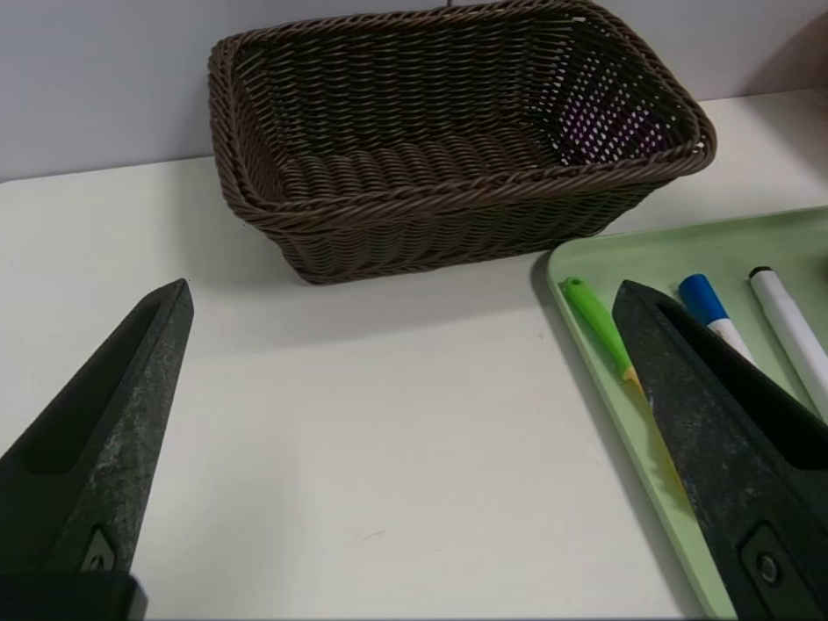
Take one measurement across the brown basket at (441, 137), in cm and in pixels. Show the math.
True size ≈ 29.4 cm
Edge pixels: (217, 165), (692, 100)
Apparent size = sqrt((692 - 217)^2 + (165 - 100)^2) = 479 px
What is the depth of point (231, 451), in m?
0.330
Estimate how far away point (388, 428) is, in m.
0.335
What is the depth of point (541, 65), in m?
0.456
